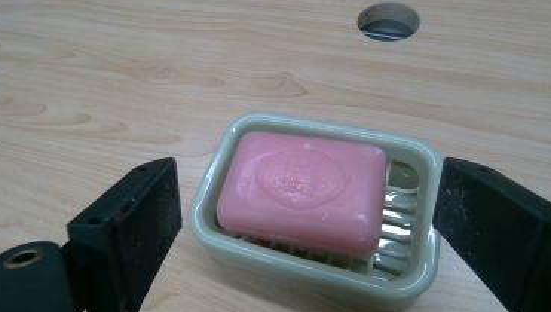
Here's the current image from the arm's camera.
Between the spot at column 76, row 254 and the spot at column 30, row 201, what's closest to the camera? The spot at column 76, row 254
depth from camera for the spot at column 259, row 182 About 15.7 centimetres
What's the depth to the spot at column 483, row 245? About 7.6 centimetres
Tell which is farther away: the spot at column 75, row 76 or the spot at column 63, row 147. The spot at column 75, row 76
